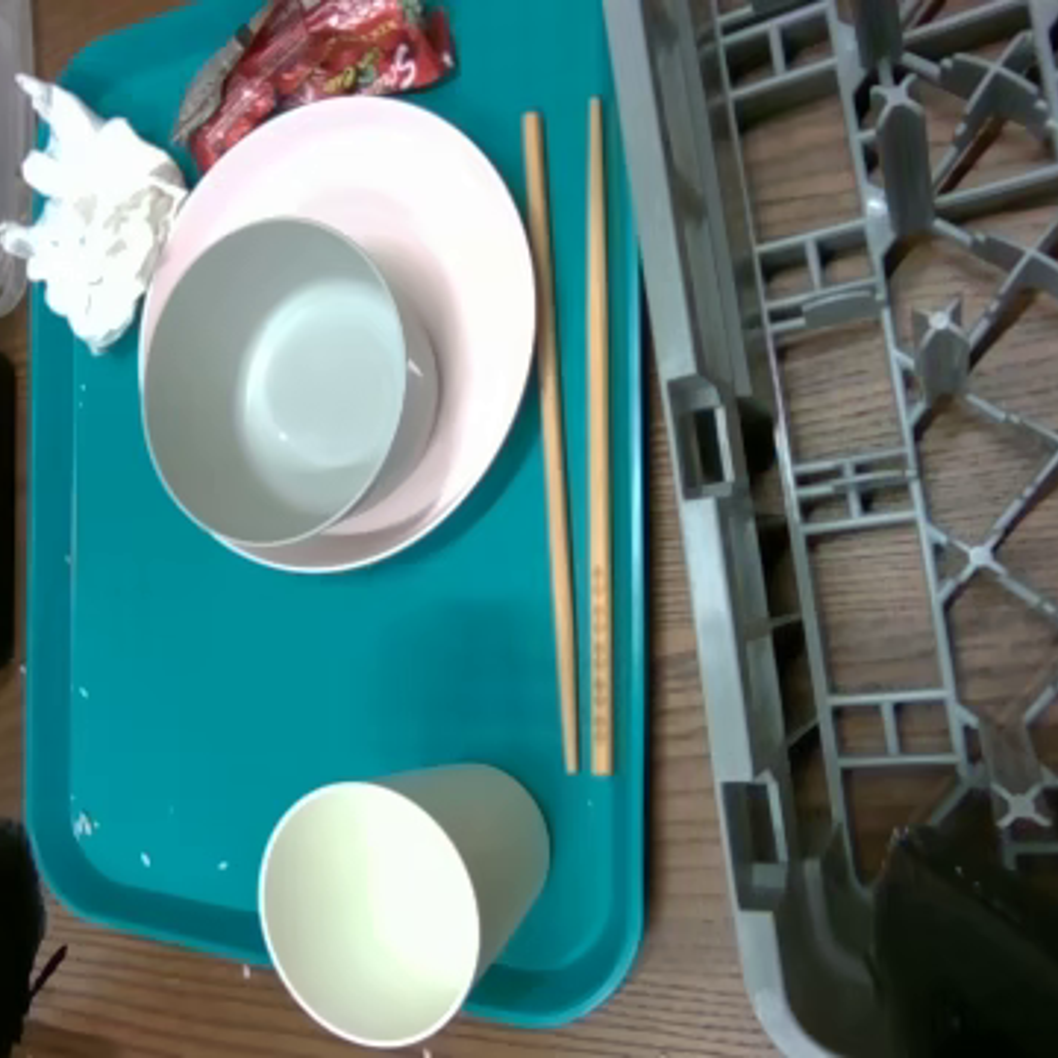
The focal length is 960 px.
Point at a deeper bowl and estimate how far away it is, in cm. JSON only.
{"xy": [289, 377], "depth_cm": 39.3}
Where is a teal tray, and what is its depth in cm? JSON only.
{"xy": [236, 686], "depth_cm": 41.2}
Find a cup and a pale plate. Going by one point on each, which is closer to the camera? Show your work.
Cup: pixel (407, 865), depth ~ 29.0 cm
Pale plate: pixel (365, 166), depth ~ 37.4 cm
Comparison: 29.0 < 37.4
Closer: cup
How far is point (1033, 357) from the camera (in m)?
0.28
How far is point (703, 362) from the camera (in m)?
0.23
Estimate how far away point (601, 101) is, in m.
0.34
